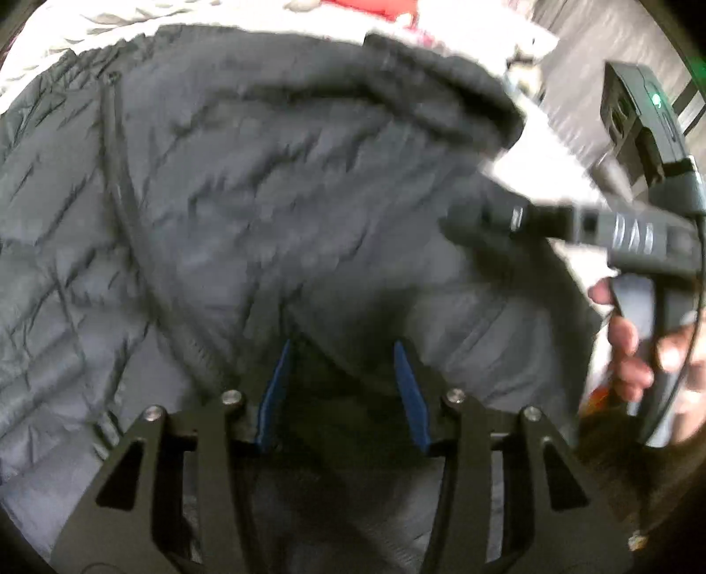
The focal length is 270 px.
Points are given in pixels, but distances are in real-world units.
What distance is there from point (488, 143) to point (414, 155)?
97 mm

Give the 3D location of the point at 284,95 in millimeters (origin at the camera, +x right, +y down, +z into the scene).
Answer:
(-44, -139, 166)

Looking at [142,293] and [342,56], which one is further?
[342,56]

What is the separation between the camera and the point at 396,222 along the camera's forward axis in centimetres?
16.2

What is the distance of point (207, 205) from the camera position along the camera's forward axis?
13.3 cm

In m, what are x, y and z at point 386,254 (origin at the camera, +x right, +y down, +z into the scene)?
(0.024, -0.015, 0.149)

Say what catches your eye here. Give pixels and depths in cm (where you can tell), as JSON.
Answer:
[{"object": "dark grey quilted jacket", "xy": [247, 189], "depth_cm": 14.4}, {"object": "green light", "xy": [657, 99]}]

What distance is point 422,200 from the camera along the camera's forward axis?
0.179 meters

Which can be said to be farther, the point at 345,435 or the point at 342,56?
the point at 342,56

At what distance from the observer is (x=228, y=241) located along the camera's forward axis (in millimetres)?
129

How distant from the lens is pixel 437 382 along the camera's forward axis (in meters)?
0.085

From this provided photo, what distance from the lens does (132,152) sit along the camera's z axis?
4.81 inches

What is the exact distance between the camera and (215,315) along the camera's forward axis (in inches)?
4.47

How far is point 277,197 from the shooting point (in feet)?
0.483

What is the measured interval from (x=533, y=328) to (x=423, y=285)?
0.097m

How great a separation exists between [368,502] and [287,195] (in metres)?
0.166

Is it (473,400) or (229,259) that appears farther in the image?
(229,259)

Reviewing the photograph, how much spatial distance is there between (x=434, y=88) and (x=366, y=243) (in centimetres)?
17.8
